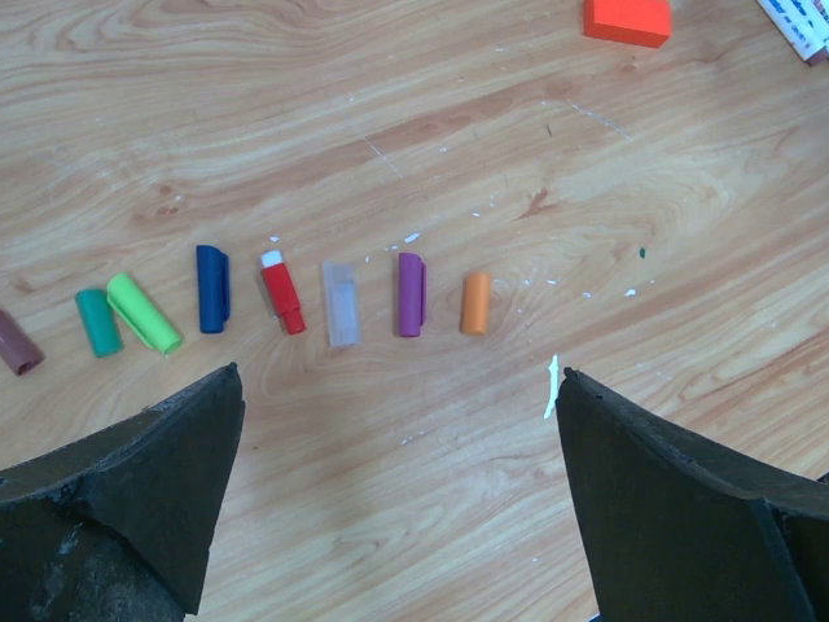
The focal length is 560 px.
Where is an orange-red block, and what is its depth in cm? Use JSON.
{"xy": [627, 29], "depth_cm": 32.9}
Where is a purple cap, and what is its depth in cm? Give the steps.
Position in the image: (413, 268)
Edges: (411, 254), (411, 336)
Span in the image = 336 - 254 = 82 px
Physical span ≈ 4.1 cm
Depth = focal length * physical span / span in the image = 560 * 4.1 / 82 = 28.0 cm
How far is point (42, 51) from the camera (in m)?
0.28
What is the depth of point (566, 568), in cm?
27.6
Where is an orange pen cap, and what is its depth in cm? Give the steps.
Position in the image: (478, 281)
Edges: (473, 335), (478, 273)
Span in the image = sqrt((478 - 473)^2 + (335 - 273)^2) = 62 px
Physical span ≈ 3.2 cm
Depth = focal length * physical span / span in the image = 560 * 3.2 / 62 = 28.9 cm
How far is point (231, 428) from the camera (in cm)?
13.9
